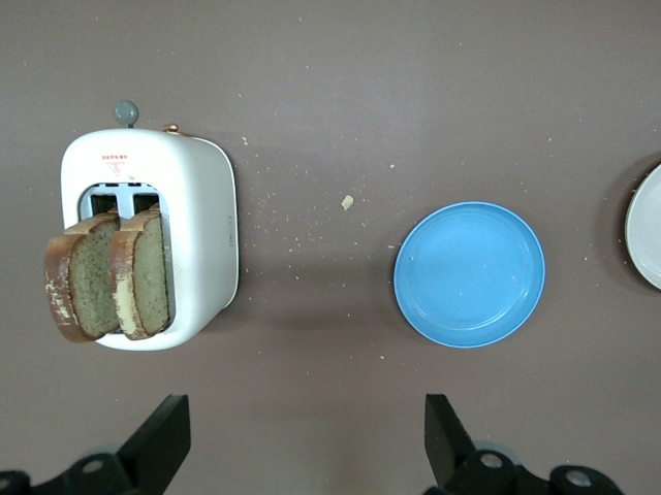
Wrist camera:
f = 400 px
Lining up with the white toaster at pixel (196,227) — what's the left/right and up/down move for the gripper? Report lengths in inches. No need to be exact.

left by 5 inches, up by 3 inches

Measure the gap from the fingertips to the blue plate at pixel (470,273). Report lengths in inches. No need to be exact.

17 inches

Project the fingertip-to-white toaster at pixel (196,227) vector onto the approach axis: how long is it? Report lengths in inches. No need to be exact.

9 inches

